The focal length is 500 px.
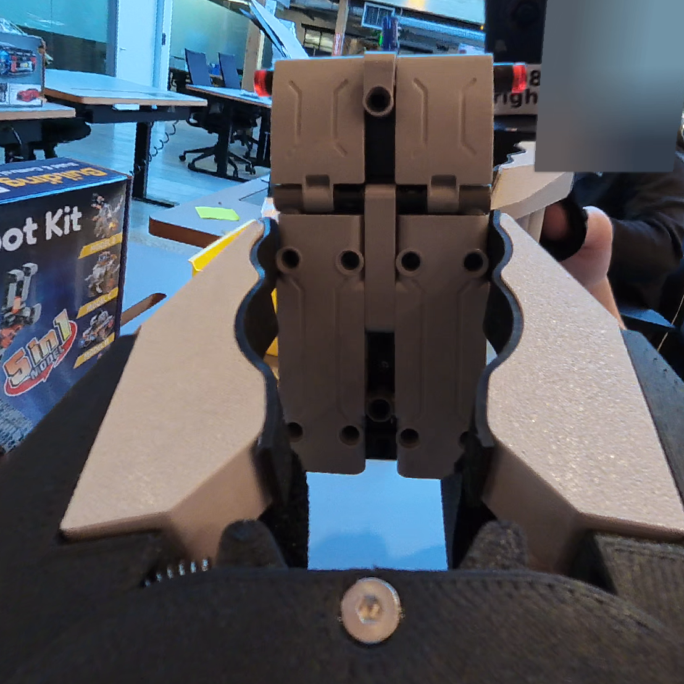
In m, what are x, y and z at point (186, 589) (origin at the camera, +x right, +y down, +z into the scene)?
(-0.015, 0.024, 0.059)

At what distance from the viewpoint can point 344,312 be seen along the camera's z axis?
0.13 metres

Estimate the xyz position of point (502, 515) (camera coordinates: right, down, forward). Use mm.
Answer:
(24, 24, 76)

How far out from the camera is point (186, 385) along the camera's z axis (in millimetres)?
86

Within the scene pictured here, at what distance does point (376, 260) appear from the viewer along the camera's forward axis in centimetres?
12.5

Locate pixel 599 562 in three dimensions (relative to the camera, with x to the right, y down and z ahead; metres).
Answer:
(0.031, 0.025, 0.060)

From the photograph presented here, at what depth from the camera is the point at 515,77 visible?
0.12 meters

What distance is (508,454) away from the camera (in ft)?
0.23

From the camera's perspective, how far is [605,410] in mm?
75

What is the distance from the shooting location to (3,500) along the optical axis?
0.07 metres

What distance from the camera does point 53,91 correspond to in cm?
211.9

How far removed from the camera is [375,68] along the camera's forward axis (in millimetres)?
109
